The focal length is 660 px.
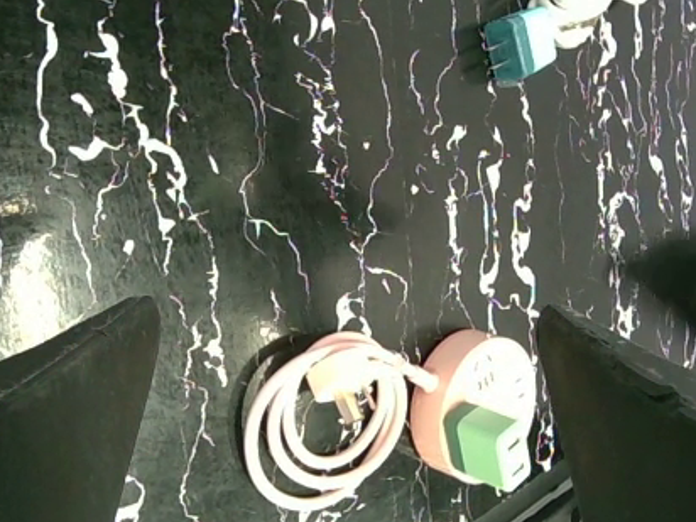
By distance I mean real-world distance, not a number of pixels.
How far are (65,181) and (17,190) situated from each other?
2.0 cm

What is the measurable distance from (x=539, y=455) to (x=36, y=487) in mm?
511

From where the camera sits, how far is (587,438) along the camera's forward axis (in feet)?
0.39

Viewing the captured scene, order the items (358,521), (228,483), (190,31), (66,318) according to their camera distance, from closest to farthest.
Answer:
(66,318) → (190,31) → (228,483) → (358,521)

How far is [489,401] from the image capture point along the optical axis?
0.45m

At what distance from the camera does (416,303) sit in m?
0.44

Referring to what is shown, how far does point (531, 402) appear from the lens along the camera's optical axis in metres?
0.48

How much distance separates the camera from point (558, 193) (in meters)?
0.53

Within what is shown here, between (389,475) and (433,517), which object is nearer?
(389,475)

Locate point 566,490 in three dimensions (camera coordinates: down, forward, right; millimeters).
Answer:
(203, 586, 194)

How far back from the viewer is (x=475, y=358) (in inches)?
17.14

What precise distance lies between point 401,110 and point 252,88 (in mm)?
107

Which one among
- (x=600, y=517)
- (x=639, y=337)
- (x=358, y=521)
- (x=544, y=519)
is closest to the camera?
(x=600, y=517)

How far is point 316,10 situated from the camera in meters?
0.36

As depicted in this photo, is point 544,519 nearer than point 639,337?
Yes

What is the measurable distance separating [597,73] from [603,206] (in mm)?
115

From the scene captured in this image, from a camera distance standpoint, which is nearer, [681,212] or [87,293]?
[87,293]

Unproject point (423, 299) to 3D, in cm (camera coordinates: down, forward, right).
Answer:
(2.5, 43.9, 5.0)

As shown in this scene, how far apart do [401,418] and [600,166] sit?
0.29 meters

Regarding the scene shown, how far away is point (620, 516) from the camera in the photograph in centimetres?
10.6

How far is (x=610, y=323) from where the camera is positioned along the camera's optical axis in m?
0.60

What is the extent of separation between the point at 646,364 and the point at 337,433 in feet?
1.04

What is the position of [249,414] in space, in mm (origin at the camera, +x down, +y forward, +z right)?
(81, 354, -52)
